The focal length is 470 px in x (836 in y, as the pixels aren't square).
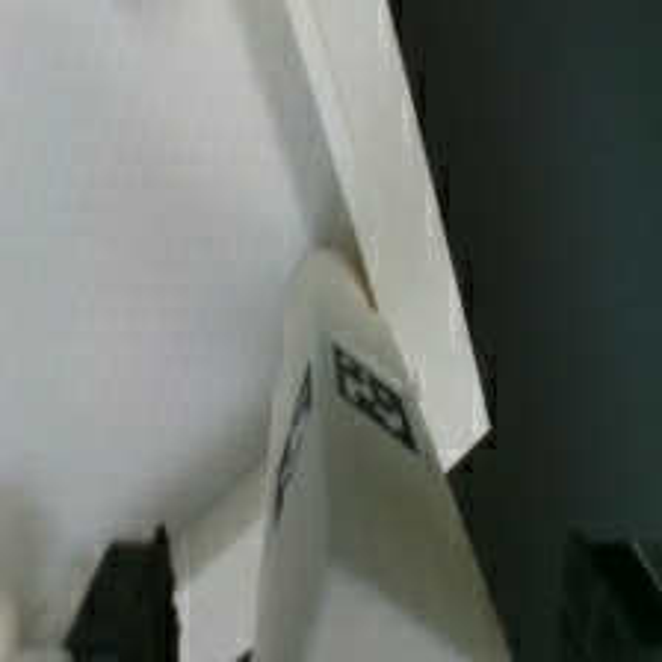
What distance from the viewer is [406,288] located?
0.166 metres

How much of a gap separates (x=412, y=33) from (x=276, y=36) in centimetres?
5.1

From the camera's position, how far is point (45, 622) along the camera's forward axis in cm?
20.4

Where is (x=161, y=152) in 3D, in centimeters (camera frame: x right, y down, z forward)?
(-6.4, -3.6, 17.2)

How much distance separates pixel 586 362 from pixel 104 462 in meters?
0.213

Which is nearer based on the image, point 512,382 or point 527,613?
point 512,382

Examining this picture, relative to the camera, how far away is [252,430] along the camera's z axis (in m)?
0.199

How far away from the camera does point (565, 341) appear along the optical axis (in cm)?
21.2

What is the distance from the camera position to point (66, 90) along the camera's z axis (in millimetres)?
164

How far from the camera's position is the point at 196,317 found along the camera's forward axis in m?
0.186

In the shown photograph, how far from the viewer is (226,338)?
0.622 ft

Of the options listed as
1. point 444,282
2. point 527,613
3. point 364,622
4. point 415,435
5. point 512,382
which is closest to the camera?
point 364,622

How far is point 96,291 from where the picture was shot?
179 mm

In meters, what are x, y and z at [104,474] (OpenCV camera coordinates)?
(-0.096, 0.035, 0.194)

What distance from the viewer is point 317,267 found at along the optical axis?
167mm

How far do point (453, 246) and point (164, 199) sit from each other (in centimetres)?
11.6

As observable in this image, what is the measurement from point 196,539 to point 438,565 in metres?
0.139

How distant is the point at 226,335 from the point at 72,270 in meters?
0.058

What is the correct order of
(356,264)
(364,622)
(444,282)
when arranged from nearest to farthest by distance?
1. (364,622)
2. (444,282)
3. (356,264)

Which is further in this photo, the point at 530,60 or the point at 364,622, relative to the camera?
the point at 530,60

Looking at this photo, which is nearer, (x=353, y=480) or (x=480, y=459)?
(x=353, y=480)

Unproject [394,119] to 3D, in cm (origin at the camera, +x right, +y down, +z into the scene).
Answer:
(1.9, -3.8, 15.3)

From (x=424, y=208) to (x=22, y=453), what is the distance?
167 millimetres
